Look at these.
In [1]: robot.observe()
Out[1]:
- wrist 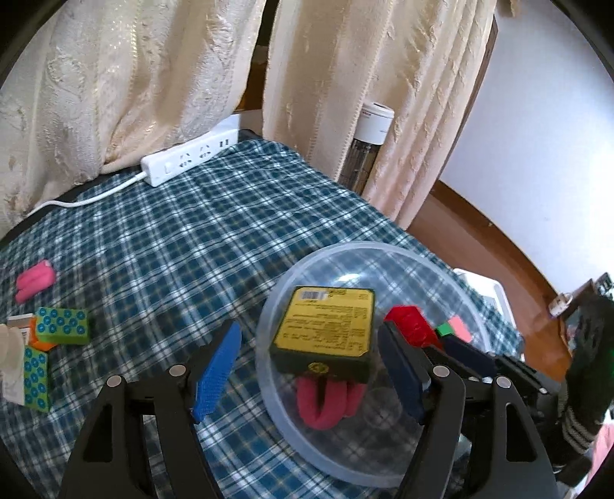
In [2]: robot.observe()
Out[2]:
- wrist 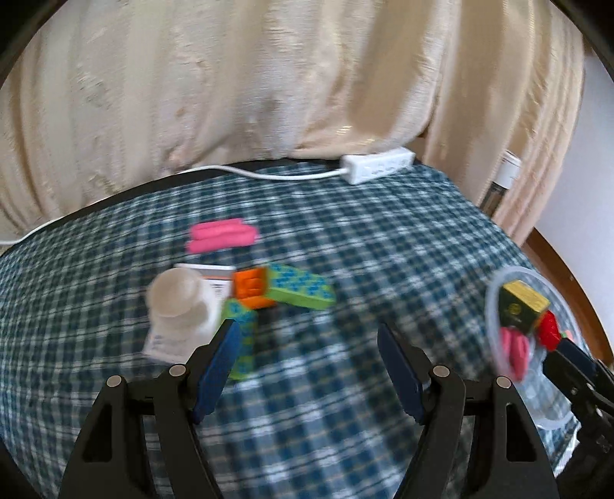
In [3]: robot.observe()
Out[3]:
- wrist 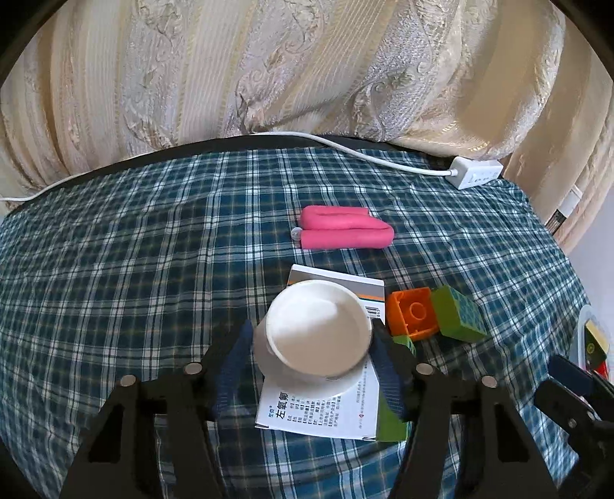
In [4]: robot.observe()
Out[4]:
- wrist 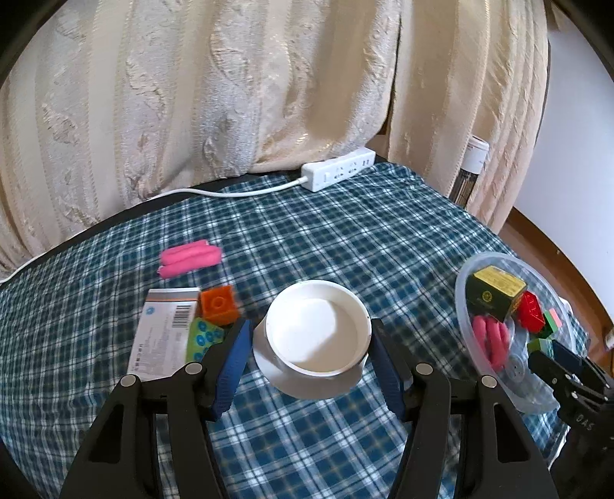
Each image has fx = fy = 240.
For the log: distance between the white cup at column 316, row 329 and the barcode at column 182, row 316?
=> 151 millimetres
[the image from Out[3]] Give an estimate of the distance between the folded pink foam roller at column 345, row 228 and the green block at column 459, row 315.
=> 108 millimetres
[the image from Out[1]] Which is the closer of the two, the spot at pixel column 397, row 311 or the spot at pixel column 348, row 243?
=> the spot at pixel column 397, row 311
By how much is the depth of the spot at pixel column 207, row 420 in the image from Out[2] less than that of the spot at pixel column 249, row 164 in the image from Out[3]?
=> 125 millimetres
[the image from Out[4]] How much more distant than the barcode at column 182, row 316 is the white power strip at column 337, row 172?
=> 212 millimetres
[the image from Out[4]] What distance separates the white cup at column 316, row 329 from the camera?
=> 107 millimetres
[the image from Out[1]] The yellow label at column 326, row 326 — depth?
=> 151 millimetres
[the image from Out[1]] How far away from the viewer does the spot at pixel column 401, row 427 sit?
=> 150 millimetres
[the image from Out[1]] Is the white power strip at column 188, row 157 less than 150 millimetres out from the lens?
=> no
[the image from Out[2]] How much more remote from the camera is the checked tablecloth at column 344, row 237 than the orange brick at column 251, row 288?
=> 84 millimetres
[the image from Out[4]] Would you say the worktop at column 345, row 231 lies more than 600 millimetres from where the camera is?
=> no
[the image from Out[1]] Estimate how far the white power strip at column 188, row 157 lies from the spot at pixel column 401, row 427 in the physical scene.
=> 440 millimetres
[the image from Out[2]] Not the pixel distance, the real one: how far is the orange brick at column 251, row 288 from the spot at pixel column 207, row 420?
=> 119 millimetres
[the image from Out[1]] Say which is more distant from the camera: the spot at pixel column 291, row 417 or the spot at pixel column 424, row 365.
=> the spot at pixel column 291, row 417
